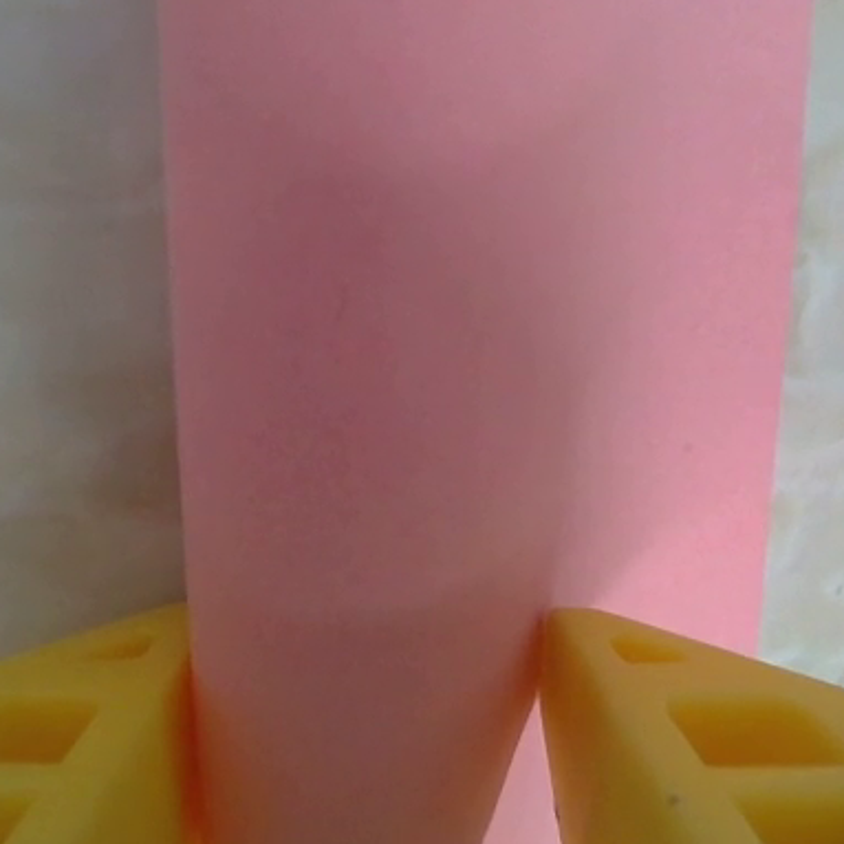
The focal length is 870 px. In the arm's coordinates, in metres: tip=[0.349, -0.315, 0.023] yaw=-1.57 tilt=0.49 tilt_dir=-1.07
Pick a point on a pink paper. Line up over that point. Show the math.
Pink paper: at (488, 36)
Going straight down, the gripper lands at: (385, 645)
Gap right in the picture ≈ 0.006 m
Gap up in the picture ≈ 0.062 m
Picture right, in the arm's axes = (cos(yaw), sin(yaw)) = (cos(-1.57), sin(-1.57)) = (0.001, -1.000)
Picture up, in the arm's axes = (-sin(yaw), cos(yaw)) = (1.000, 0.001)
Move = gap right × picture right + gap up × picture up = 0.006 × (0.001, -1.000) + 0.062 × (1.000, 0.001) = (0.062, -0.006) m
Goal = tip + move = (0.349, -0.315) + (0.062, -0.006) = (0.411, -0.321) m
Length of the move = √(0.062² + (-0.006)²) = 0.062 m
Lined up already (within 0.02 m)? 0.062 ≥ 0.02, so no
